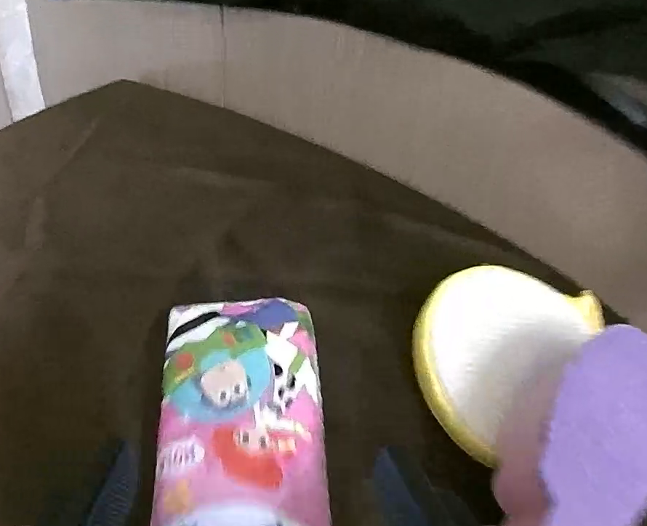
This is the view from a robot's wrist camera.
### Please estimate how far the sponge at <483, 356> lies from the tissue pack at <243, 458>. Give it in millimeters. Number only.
107

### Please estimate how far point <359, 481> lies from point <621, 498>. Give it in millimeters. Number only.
95

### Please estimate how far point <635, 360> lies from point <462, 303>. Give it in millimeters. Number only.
82

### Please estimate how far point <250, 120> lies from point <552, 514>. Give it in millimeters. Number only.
342

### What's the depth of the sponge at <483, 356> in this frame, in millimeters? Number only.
174

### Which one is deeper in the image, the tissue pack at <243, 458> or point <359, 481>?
point <359, 481>

